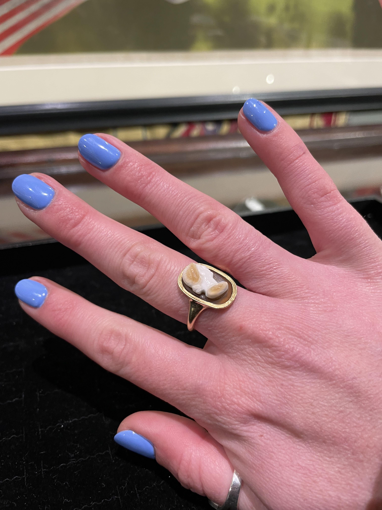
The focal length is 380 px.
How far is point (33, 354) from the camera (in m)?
0.151
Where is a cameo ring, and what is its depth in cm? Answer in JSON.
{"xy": [205, 289], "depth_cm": 12.4}
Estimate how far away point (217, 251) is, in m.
0.136
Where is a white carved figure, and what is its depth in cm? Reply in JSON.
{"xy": [203, 281], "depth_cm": 12.5}
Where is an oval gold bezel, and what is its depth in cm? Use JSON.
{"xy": [208, 302], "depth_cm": 12.4}
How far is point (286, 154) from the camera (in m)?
0.143
